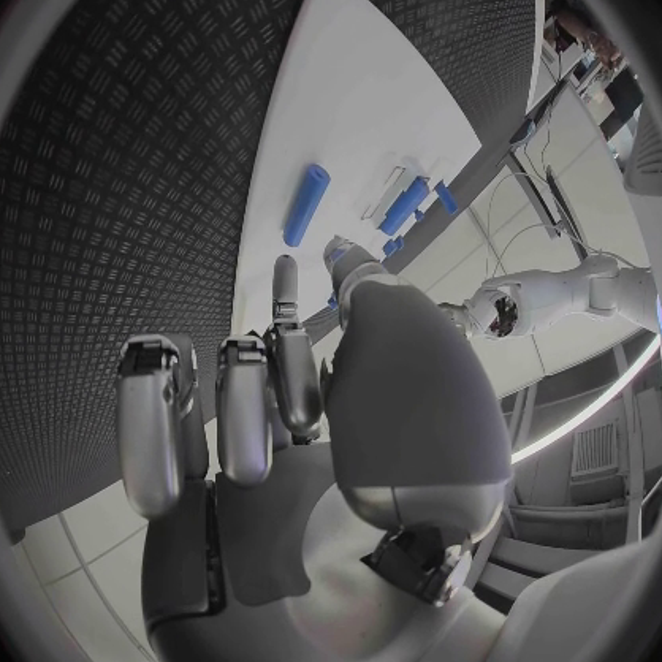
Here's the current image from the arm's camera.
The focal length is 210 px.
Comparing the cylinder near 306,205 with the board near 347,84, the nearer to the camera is the board.
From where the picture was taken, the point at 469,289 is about 1431 millimetres away.
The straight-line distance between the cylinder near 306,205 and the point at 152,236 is 88 millimetres.
